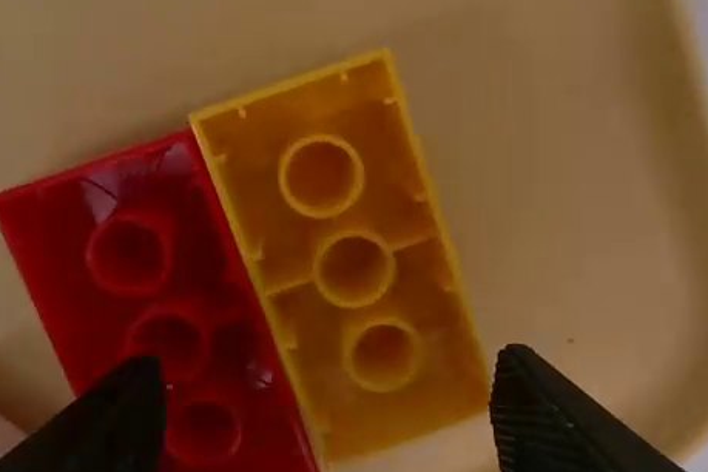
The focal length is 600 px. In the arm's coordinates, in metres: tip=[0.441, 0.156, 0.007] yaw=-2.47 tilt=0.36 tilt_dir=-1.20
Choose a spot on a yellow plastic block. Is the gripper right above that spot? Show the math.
Yellow plastic block: pixel (398, 409)
Where the gripper would land: (327, 369)
Gap right in the picture ≈ 0.013 m
Gap up in the picture ≈ -0.010 m
Picture right, in the arm's axes = (cos(yaw), sin(yaw)) = (cos(-2.47), sin(-2.47)) = (-0.783, -0.622)
Picture up, in the arm's axes = (-sin(yaw), cos(yaw)) = (0.622, -0.783)
Move = gap right · picture right + gap up · picture up = 0.013 · (-0.783, -0.622) + (-0.010) · (0.622, -0.783) = (-0.016, 0.000) m
Target = tip + move = (0.441, 0.156) + (-0.016, 0.000) = (0.425, 0.156) m
Distance to move = √((-0.016)² + 0.000²) = 0.016 m
Lined up (within 0.02 m)? 0.016 < 0.02, so yes
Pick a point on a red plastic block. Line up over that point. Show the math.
Red plastic block: pixel (165, 283)
Where the gripper would land: (327, 369)
Gap right in the picture ≈ -0.025 m
Gap up in the picture ≈ 0.015 m
Picture right, in the arm's axes = (cos(yaw), sin(yaw)) = (cos(-2.47), sin(-2.47)) = (-0.783, -0.622)
Picture up, in the arm's axes = (-sin(yaw), cos(yaw)) = (0.622, -0.783)
Move = gap right · picture right + gap up · picture up = -0.025 · (-0.783, -0.622) + 0.015 · (0.622, -0.783) = (0.029, 0.004) m
Target = tip + move = (0.441, 0.156) + (0.029, 0.004) = (0.470, 0.160) m
Distance to move = √(0.029² + 0.004²) = 0.029 m
Already lined up (within 0.02 m)? 0.029 ≥ 0.02, so no
